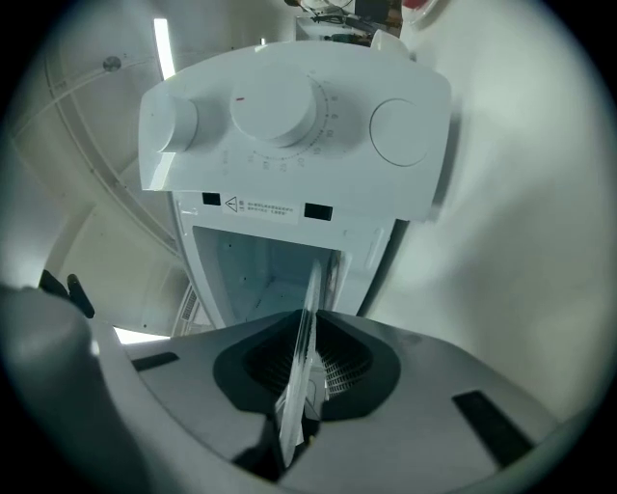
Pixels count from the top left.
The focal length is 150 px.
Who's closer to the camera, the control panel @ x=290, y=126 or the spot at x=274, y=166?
The control panel @ x=290, y=126, by the look of it.
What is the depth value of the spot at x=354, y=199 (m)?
Roughly 0.079 metres from the viewpoint.
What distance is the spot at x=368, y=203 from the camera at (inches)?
Roughly 3.1 inches from the viewpoint.
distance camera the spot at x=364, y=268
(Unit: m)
Somewhere near 0.131 metres.
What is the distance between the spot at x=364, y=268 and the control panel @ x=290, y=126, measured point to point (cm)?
~12.3 centimetres
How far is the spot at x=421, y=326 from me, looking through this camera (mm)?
The depth is 78 millimetres.
